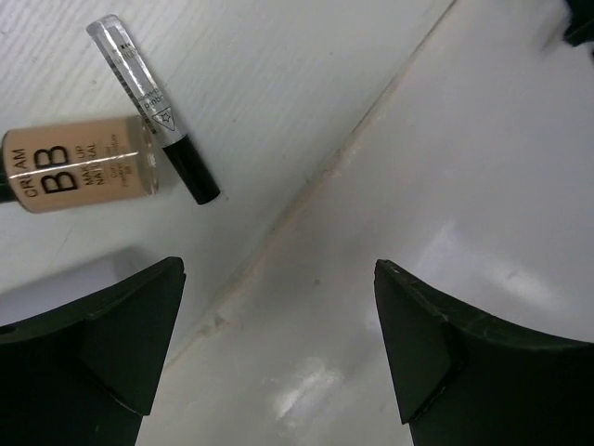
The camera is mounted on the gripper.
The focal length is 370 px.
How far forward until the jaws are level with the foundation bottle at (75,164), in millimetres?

28 millimetres.

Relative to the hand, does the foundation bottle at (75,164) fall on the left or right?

Looks like left.

